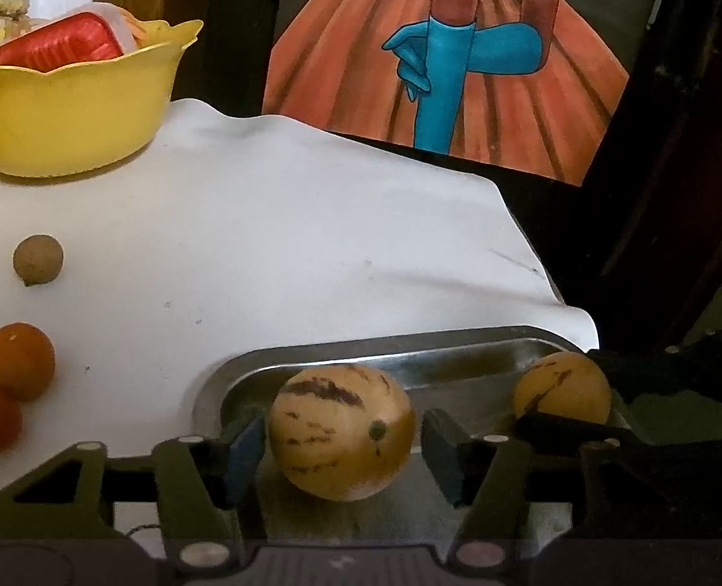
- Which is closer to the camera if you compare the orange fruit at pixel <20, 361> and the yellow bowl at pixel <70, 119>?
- I'd say the orange fruit.
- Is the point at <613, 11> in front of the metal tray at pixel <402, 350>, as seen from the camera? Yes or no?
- no
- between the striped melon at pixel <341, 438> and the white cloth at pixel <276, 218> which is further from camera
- The more distant is the white cloth.
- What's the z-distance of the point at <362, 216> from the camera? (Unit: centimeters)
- Around 33.9 centimeters.
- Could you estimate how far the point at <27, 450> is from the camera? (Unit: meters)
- I'd say 0.142 meters.
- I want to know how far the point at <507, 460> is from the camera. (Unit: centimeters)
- Approximately 9.3 centimeters.
